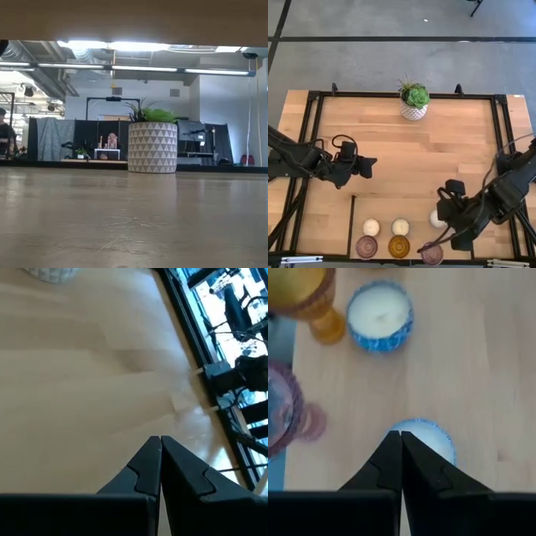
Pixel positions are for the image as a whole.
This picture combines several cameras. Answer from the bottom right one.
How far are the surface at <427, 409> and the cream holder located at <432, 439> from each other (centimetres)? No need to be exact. 4 centimetres
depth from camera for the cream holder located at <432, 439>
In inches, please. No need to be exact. 8 inches
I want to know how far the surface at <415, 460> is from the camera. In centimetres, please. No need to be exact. 8 centimetres
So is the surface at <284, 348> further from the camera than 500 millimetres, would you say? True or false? true
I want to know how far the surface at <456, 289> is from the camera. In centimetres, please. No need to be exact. 25 centimetres
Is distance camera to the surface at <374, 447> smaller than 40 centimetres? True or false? true
